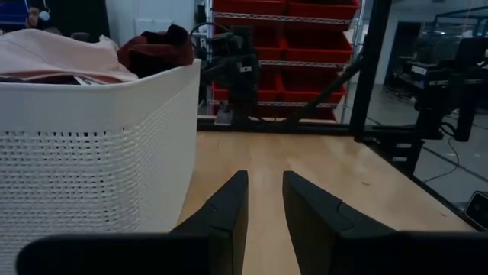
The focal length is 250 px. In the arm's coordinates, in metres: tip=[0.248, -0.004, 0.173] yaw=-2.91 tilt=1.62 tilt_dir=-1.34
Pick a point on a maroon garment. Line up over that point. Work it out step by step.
Maroon garment: pixel (155, 53)
Where the gripper would land: below the image
Offset right in the image ~ -0.111 m
Offset up in the image ~ 0.176 m
Image right, in the arm's axes = (cos(yaw), sin(yaw)) = (cos(-2.91), sin(-2.91)) = (-0.973, -0.230)
Image up, in the arm's axes = (-sin(yaw), cos(yaw)) = (0.230, -0.973)
Move = offset right * image right + offset up * image up = -0.111 * (-0.973, -0.230) + 0.176 * (0.230, -0.973) = (0.148, -0.146) m
New position = tip + move = (0.248, -0.004) + (0.148, -0.146) = (0.396, -0.150) m
Length of the move = sqrt(0.148**2 + (-0.146)**2) = 0.208 m
Lined up already (within 0.02 m)? 0.208 >= 0.02, so no
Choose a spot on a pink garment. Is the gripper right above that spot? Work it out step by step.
Pink garment: pixel (41, 53)
Where the gripper would land: below the image
Offset right in the image ~ -0.189 m
Offset up in the image ~ 0.122 m
Image right, in the arm's axes = (cos(yaw), sin(yaw)) = (cos(-2.91), sin(-2.91)) = (-0.973, -0.230)
Image up, in the arm's axes = (-sin(yaw), cos(yaw)) = (0.230, -0.973)
Move = offset right * image right + offset up * image up = -0.189 * (-0.973, -0.230) + 0.122 * (0.230, -0.973) = (0.212, -0.075) m
New position = tip + move = (0.248, -0.004) + (0.212, -0.075) = (0.460, -0.079) m
Length of the move = sqrt(0.212**2 + (-0.075)**2) = 0.225 m
Lined up (within 0.02 m)? 0.225 >= 0.02, so no
